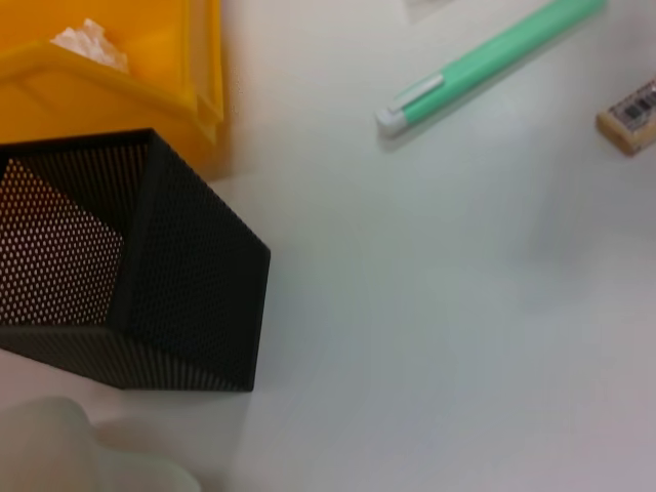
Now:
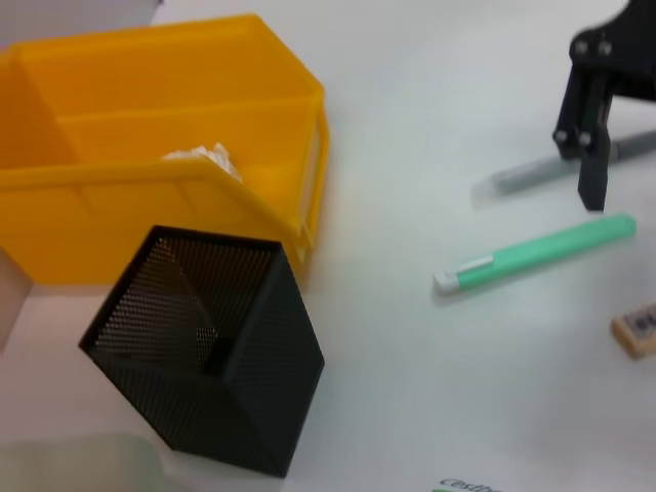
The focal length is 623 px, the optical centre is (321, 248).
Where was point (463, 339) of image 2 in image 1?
[425, 184]
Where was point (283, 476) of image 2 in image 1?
[250, 389]
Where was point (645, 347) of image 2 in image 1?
[640, 139]
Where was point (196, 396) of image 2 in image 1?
[100, 345]
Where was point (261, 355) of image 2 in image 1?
[167, 276]
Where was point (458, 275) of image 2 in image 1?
[404, 108]
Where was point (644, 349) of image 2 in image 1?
[639, 141]
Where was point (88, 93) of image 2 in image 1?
out of view
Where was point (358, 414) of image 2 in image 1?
[321, 301]
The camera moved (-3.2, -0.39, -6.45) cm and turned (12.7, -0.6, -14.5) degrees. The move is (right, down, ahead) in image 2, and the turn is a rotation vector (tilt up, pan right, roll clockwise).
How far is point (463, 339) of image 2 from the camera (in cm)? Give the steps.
Match in image 1: (425, 184)
Lens distortion: small
Corrected for the turn = (425, 184) rotated by (-12.7, 0.6, 14.5) degrees = (428, 350)
Parallax in x = 428 - 463 = -35 px
Pixels from centre = 428 - 321 = 107 px
Depth = (focal length · move right - pixels from centre · move ahead) / parallax = (623 · (-3.2) - 107 · (-6.45)) / (-35) = (-1993.6 - (-690.15)) / (-35) = -1303.45 / (-35) = 37.2 cm
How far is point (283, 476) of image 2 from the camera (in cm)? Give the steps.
Match in image 1: (250, 389)
Lens distortion: small
Corrected for the turn = (250, 389) rotated by (-12.7, 0.6, 14.5) degrees = (198, 519)
Parallax in x = 198 - 283 = -85 px
Pixels from centre = 198 - 321 = -123 px
Depth = (focal length · move right - pixels from centre · move ahead) / parallax = (623 · (-3.2) - (-123) · (-6.45)) / (-85) = (-1993.6 - 793.35) / (-85) = -2786.95 / (-85) = 32.8 cm
